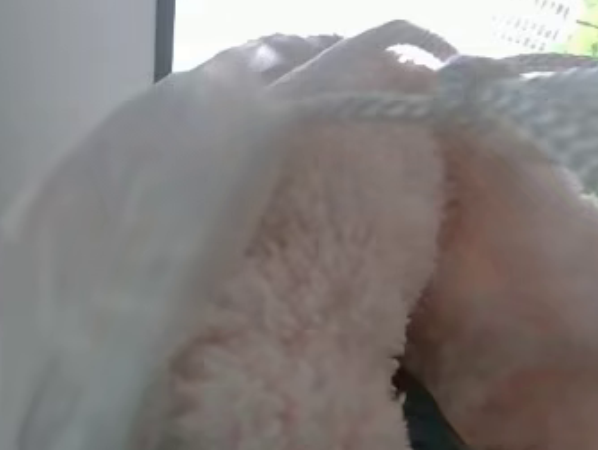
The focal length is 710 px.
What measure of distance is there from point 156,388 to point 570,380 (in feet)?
0.177

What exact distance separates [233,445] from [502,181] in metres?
0.044

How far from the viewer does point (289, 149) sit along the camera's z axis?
0.073 m

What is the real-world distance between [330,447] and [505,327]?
0.036 m

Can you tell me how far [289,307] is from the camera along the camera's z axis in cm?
6.5

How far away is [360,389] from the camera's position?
0.208 ft

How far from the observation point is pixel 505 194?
8.3 cm

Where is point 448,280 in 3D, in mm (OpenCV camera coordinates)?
(17, 7, 84)

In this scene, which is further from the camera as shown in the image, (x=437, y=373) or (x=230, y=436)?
(x=437, y=373)

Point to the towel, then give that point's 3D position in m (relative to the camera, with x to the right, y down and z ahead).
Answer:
(330, 411), at (0.003, 0.016, 0.060)

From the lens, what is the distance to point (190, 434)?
0.058m

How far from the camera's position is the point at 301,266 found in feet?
0.222

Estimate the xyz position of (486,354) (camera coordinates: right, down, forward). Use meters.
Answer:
(0.022, 0.016, 0.087)

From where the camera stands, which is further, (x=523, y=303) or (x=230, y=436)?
(x=523, y=303)

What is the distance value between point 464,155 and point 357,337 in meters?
0.026

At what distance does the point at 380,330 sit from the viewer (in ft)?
0.228

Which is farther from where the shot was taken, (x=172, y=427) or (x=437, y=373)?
(x=437, y=373)

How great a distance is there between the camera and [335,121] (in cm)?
7.6
